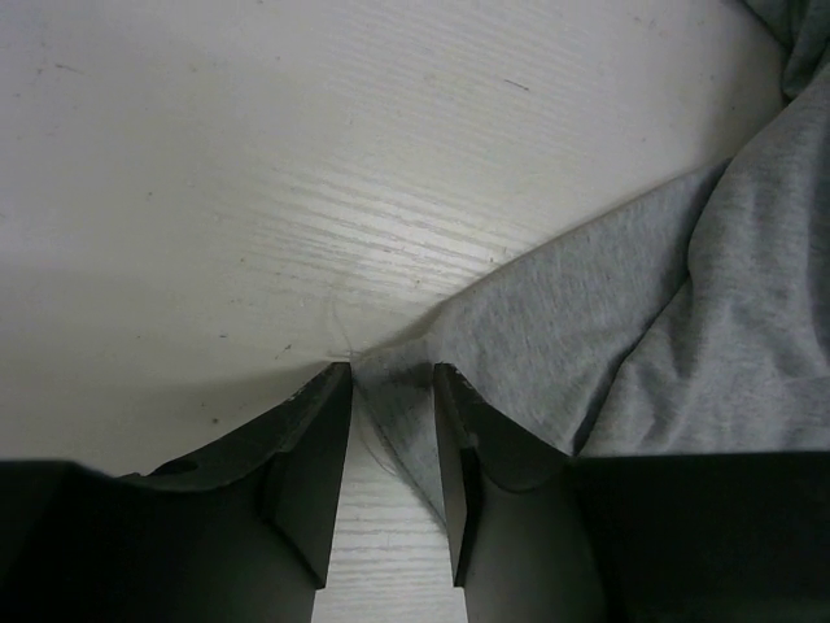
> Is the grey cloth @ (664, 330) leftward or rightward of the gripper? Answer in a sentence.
Horizontally, the grey cloth @ (664, 330) is offset from the gripper to the right.
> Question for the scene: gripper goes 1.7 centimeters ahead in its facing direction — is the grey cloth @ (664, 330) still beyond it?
Yes
